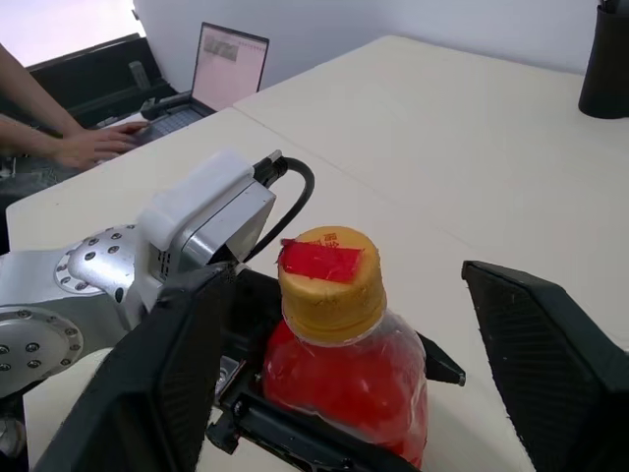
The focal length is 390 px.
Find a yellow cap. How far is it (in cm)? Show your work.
Location: (326, 312)
Edges: (282, 292), (381, 277)
Apparent size = √((381 - 282)² + (292 - 277)²) = 100 px
Real size ≈ 2.8 cm
Distance = focal length × real size / apparent size = 390 × 2.8 / 100 = 10.9 cm
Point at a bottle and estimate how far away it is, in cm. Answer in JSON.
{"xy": [370, 374], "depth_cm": 12.3}
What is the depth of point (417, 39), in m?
0.744
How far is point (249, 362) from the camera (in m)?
0.143
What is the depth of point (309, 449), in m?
0.128
